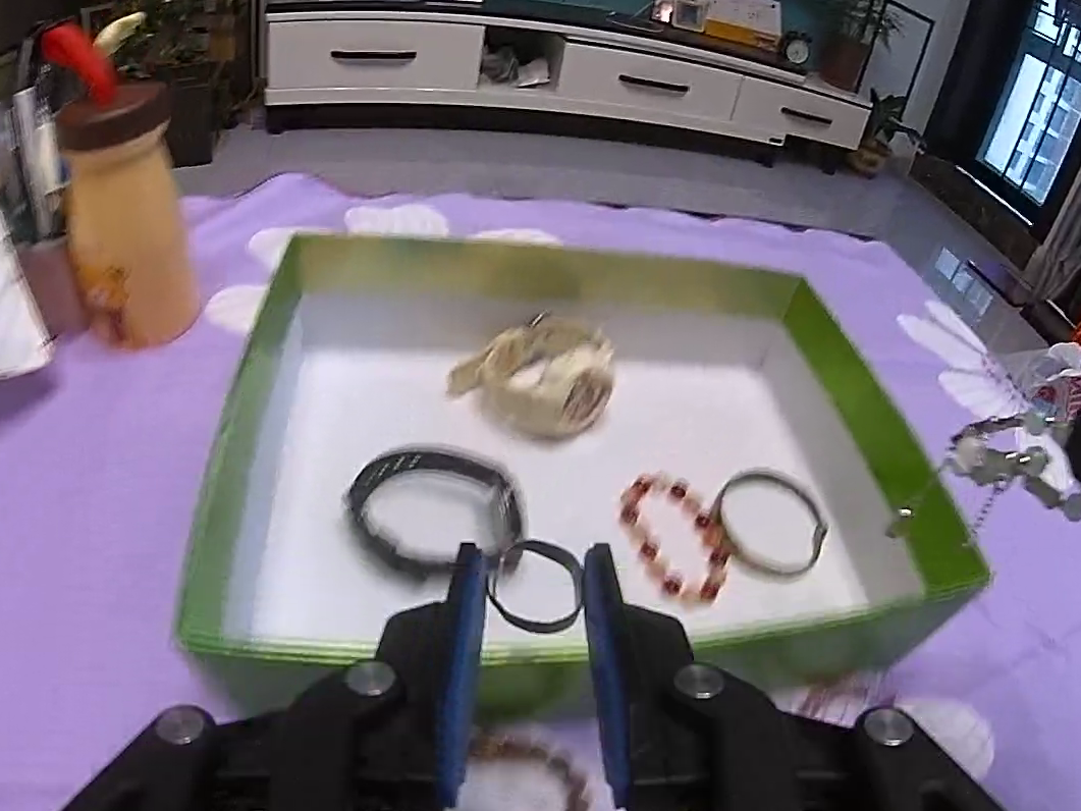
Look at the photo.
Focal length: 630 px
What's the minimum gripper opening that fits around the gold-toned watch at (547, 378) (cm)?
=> ~6.7 cm
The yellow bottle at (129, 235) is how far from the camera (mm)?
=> ~266 mm
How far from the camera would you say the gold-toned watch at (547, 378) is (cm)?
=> ~28.5 cm
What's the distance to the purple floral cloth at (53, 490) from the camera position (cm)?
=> ~22.9 cm
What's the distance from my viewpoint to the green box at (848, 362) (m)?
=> ~0.285 m
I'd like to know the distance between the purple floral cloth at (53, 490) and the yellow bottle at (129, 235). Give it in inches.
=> ~5.2 in
